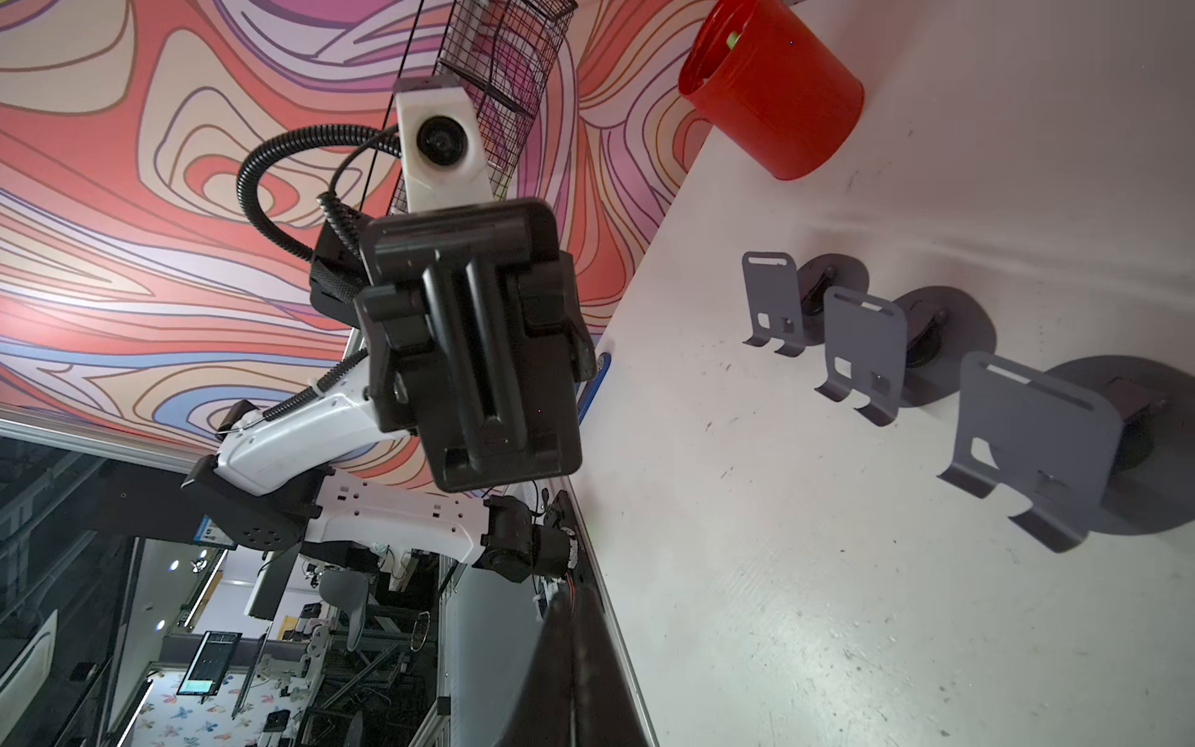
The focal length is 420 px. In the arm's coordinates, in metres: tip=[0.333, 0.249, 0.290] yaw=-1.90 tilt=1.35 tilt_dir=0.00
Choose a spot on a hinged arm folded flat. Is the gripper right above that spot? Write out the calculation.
Hinged arm folded flat: at (473, 350)
Spot straight below the gripper: (1022, 702)
Gap right in the picture ≈ -0.028 m
Gap up in the picture ≈ 0.081 m
Picture right, in the arm's axes = (cos(yaw), sin(yaw)) = (cos(-1.90), sin(-1.90)) = (-0.323, -0.946)
Picture up, in the arm's axes = (-sin(yaw), cos(yaw)) = (0.946, -0.323)
Move = gap right × picture right + gap up × picture up = -0.028 × (-0.323, -0.946) + 0.081 × (0.946, -0.323) = (0.086, 0.000) m
Goal = tip + move = (0.333, 0.249) + (0.086, 0.000) = (0.419, 0.249) m
Distance to move = √(0.086² + 0.000²) = 0.086 m
Lined up (within 0.02 m)? 0.086 ≥ 0.02, so no
